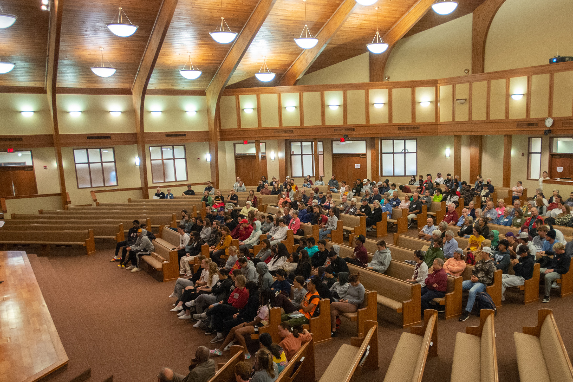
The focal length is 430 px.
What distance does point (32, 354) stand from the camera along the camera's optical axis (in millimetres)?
4610

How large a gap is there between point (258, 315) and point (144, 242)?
4647mm

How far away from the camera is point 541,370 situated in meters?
3.82

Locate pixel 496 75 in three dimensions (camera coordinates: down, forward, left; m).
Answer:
(-3.53, 13.57, -6.44)

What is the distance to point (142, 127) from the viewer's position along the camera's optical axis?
1533cm

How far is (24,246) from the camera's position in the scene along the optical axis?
36.8 ft

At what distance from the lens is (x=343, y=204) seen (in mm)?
11302

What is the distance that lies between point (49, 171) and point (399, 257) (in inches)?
511

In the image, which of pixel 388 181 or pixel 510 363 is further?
pixel 388 181

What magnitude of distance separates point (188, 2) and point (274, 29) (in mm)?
3054

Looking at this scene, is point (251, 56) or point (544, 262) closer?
point (544, 262)

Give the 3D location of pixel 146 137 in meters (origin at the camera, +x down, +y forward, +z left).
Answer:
(-1.96, 15.81, 5.15)

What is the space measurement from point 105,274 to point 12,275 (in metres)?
1.78

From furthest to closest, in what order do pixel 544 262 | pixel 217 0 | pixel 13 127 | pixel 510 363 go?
1. pixel 13 127
2. pixel 217 0
3. pixel 544 262
4. pixel 510 363

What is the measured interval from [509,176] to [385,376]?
12.2m

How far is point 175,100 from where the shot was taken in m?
16.2

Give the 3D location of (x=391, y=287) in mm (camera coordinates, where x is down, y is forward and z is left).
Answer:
(1343, 6033, -1451)

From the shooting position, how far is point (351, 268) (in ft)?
22.1

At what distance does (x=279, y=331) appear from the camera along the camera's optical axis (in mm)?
4680

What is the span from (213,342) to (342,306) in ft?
5.90

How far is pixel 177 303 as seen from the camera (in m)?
6.87

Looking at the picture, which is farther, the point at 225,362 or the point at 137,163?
the point at 137,163

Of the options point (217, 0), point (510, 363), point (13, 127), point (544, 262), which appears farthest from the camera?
point (13, 127)
